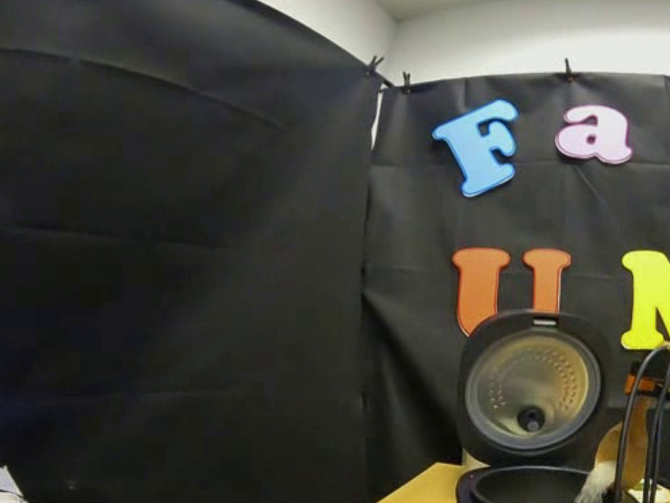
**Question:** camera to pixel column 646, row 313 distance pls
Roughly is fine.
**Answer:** That's 34in.

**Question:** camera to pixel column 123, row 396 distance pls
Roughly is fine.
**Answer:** That's 31in.

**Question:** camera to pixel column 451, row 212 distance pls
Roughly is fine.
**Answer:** That's 48in.

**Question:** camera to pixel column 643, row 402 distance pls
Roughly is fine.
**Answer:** That's 10in.

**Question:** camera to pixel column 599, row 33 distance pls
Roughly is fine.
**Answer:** That's 50in.

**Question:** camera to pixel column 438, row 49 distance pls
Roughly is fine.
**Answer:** That's 69in.

